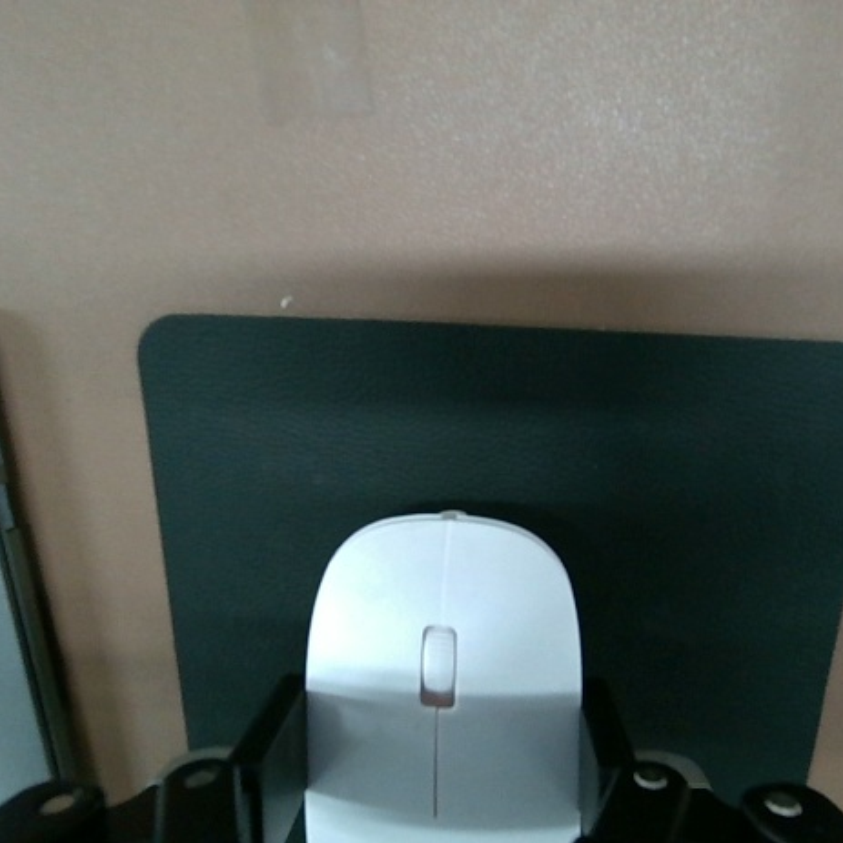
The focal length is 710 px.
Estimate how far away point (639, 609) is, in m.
0.166
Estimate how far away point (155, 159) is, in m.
0.147
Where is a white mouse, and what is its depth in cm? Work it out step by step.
Position in the image: (443, 665)
Edges: (306, 693), (579, 693)
Size in pixels = 579 - 306 = 273 px
Actual size ~ 5.6 cm
Depth = focal length * actual size / size in pixels = 710 * 5.6 / 273 = 14.6 cm
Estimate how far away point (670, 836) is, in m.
0.099
